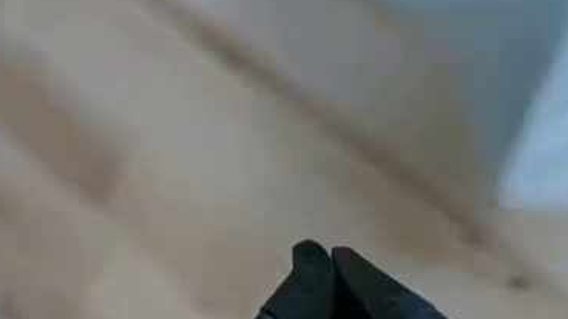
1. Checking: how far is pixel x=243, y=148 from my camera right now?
19.7 cm
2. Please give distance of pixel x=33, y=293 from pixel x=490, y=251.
20.9 cm
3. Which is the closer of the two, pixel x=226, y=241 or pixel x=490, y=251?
Pixel x=490, y=251
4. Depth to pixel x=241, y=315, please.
20.8 cm
